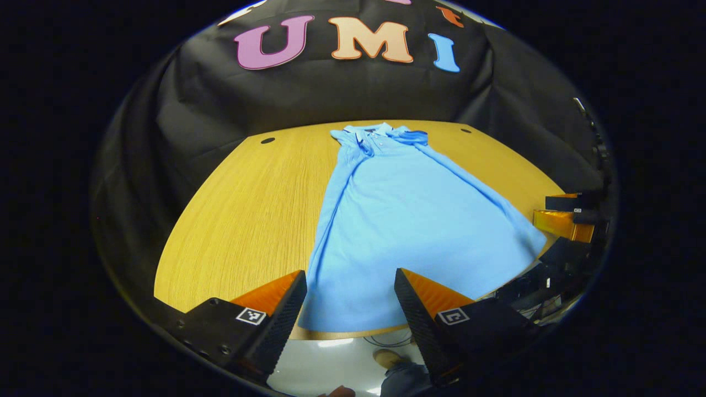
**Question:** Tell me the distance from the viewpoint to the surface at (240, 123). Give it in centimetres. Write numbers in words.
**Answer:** fifty-five centimetres

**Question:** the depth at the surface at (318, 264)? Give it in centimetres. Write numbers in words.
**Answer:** twenty centimetres

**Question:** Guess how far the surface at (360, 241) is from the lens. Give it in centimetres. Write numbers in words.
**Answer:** twenty-three centimetres

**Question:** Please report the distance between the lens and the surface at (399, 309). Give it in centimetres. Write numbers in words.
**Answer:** fifteen centimetres

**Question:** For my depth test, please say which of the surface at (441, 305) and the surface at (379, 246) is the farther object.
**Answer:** the surface at (379, 246)

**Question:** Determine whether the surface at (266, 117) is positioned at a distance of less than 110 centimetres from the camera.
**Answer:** yes

